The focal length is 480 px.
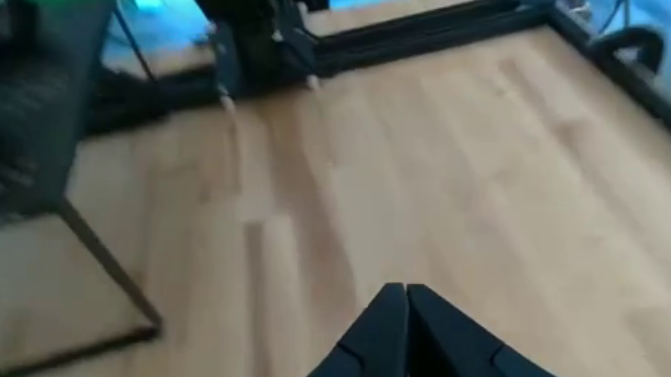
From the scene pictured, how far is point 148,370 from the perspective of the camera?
0.36 m

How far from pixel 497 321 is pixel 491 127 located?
22.8cm

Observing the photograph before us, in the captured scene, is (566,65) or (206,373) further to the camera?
(566,65)

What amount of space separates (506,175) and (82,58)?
37.4 centimetres

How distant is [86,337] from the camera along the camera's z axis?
0.39 metres

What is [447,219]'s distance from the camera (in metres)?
0.41

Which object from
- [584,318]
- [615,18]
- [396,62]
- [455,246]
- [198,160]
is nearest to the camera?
[584,318]

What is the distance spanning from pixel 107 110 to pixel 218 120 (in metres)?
0.14

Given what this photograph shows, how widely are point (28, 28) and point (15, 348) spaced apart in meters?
0.27

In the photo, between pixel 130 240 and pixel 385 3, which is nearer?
pixel 130 240

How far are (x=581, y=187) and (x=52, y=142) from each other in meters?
0.41

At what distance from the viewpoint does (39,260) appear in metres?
0.46

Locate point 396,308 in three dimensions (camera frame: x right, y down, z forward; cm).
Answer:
(1.2, 2.2, 8.8)

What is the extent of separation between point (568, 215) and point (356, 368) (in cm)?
38.2

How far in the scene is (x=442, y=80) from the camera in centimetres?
56.7

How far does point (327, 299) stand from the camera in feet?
1.23

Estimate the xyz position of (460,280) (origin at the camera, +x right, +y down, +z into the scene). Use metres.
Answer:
(0.098, 0.072, 0.366)

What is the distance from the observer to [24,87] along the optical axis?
1.232ft

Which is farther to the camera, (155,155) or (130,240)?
(155,155)

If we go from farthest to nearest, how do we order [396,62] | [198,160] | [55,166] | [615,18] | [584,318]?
[615,18]
[396,62]
[198,160]
[584,318]
[55,166]

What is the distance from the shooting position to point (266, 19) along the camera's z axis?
574 millimetres

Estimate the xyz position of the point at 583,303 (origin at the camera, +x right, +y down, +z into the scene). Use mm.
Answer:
(181, 84, 333)

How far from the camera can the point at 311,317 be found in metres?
0.37
